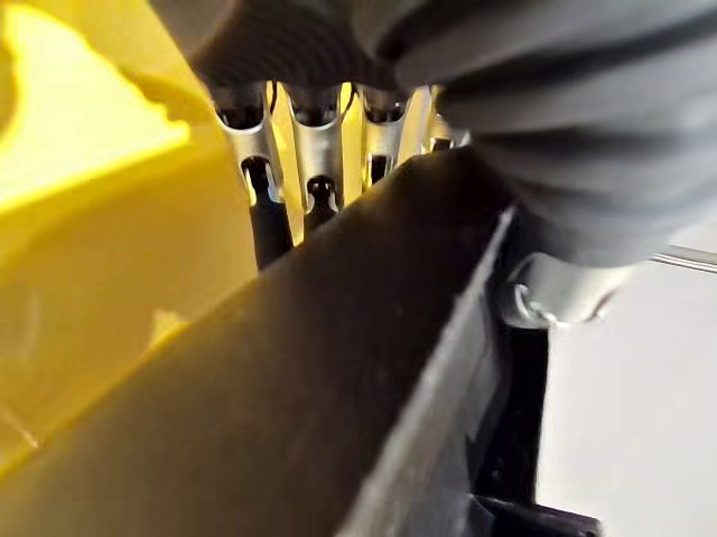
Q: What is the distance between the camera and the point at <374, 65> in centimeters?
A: 5.1 centimetres.
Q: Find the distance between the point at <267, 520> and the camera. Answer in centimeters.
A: 7.1 centimetres.
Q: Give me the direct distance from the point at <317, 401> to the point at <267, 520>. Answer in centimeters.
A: 2.7 centimetres.
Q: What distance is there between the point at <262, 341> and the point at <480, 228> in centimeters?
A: 7.0 centimetres.
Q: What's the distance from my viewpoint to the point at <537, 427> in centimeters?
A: 7.6 centimetres.
